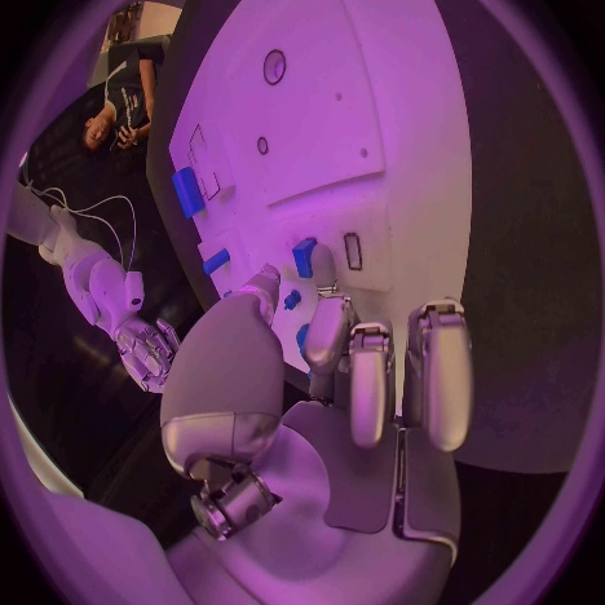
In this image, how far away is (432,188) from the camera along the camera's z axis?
0.076 m

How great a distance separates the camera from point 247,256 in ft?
0.731

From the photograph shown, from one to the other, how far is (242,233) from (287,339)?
0.470ft

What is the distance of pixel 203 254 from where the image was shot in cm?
29.3

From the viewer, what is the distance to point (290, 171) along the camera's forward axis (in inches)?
4.63

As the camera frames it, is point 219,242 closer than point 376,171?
No

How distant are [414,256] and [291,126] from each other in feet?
0.364

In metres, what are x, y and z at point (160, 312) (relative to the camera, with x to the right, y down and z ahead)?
(-0.943, 0.051, 0.941)

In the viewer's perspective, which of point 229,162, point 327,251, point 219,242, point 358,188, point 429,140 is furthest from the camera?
point 219,242

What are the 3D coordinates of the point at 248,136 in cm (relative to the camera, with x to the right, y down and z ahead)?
(-4.7, -11.5, 12.1)

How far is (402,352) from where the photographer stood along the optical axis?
144 mm

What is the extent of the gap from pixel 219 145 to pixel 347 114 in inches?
5.53

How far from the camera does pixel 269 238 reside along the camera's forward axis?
0.584 feet

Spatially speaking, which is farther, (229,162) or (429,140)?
(229,162)

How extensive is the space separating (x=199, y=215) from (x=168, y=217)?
0.896 feet

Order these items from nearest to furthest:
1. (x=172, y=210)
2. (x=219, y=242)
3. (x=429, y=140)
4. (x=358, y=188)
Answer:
(x=429, y=140) → (x=358, y=188) → (x=219, y=242) → (x=172, y=210)

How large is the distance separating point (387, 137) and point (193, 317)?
135.7 centimetres

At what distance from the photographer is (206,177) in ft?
0.544

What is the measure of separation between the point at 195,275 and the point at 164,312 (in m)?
0.788

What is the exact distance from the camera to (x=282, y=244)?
0.167m

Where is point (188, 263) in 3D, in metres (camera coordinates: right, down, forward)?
(-0.352, -0.097, 0.466)

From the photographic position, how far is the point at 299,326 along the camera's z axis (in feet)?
0.763

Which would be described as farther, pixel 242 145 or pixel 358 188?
pixel 242 145
